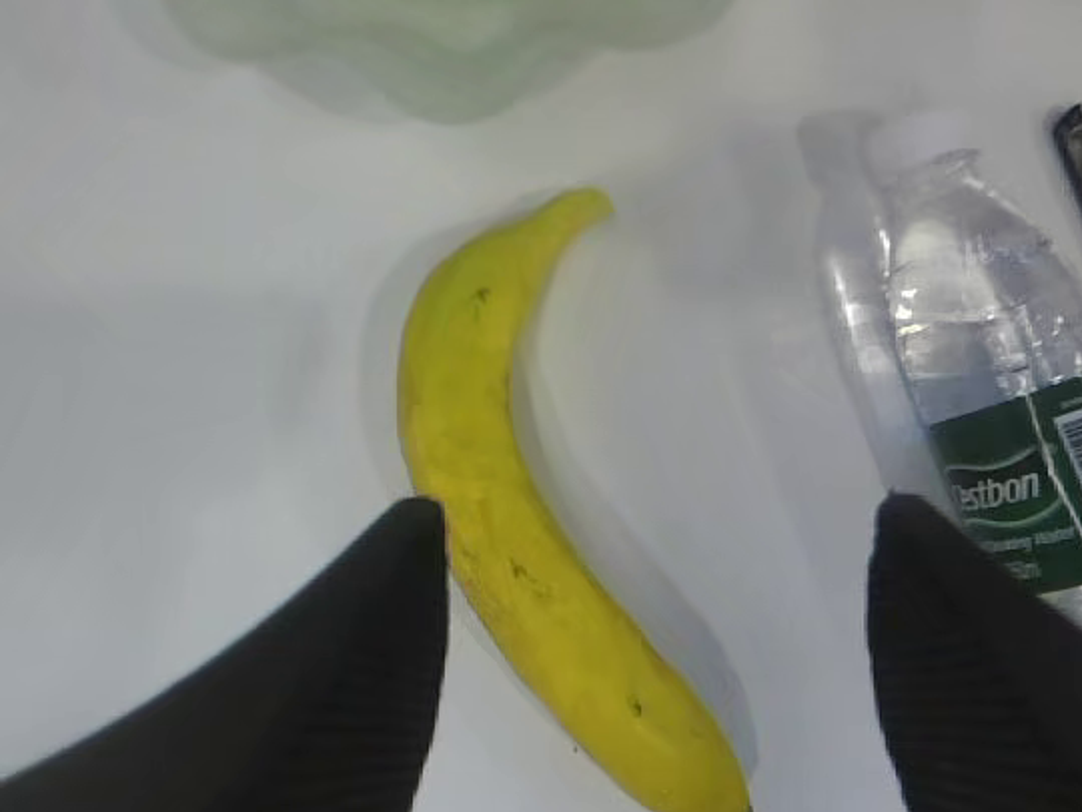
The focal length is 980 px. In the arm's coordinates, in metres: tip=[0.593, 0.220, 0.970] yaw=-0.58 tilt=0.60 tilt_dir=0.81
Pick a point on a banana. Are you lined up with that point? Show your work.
Banana: at (503, 480)
Spot straight below the gripper: (578, 545)
Error right in the picture ≈ -0.022 m
Error up in the picture ≈ 0.018 m
Picture right, in the arm's axes = (cos(yaw), sin(yaw)) = (cos(-0.58), sin(-0.58)) = (0.836, -0.548)
Picture up, in the arm's axes = (-sin(yaw), cos(yaw)) = (0.548, 0.836)
Move = error right × picture right + error up × picture up = -0.022 × (0.836, -0.548) + 0.018 × (0.548, 0.836) = (-0.009, 0.027) m
New position = tip + move = (0.593, 0.220) + (-0.009, 0.027) = (0.584, 0.247) m
Length of the move = √((-0.009)² + 0.027²) = 0.028 m
Lined up (within 0.02 m)? 0.028 ≥ 0.02, so no
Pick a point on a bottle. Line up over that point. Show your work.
Bottle: at (1024, 442)
Spot straight below the gripper: (578, 545)
Error right in the picture ≈ 0.123 m
Error up in the picture ≈ 0.030 m
Picture right, in the arm's axes = (cos(yaw), sin(yaw)) = (cos(-0.58), sin(-0.58)) = (0.836, -0.548)
Picture up, in the arm's axes = (-sin(yaw), cos(yaw)) = (0.548, 0.836)
Move = error right × picture right + error up × picture up = 0.123 × (0.836, -0.548) + 0.030 × (0.548, 0.836) = (0.119, -0.042) m
New position = tip + move = (0.593, 0.220) + (0.119, -0.042) = (0.712, 0.178) m
Length of the move = √(0.119² + (-0.042)²) = 0.126 m
Lined up before moving (within 0.02 m)? 0.126 ≥ 0.02, so no
